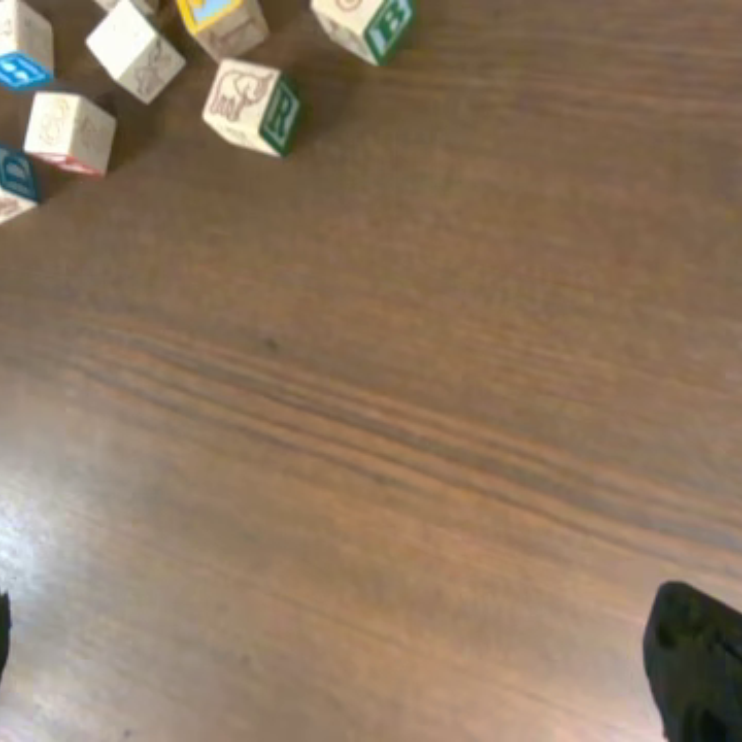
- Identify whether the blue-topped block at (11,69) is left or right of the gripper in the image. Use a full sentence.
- The side of the gripper that the blue-topped block at (11,69) is on is the left.
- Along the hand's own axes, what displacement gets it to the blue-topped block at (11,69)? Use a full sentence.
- In the end effector's own frame, reaching the blue-topped block at (11,69) takes a move of 17.3 cm to the left, 7.0 cm up and 32.5 cm forward.
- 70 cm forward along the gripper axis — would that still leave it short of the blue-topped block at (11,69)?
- no
